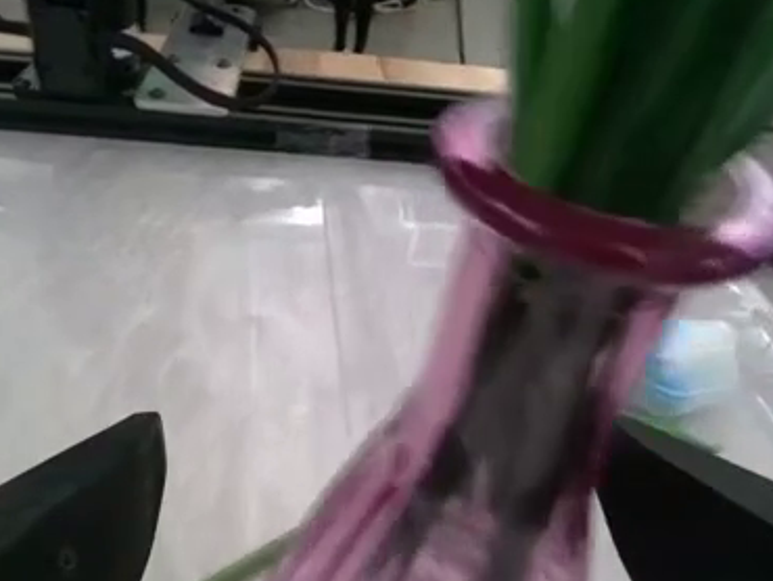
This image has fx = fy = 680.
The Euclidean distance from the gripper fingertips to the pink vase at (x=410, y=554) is 1.8 cm.
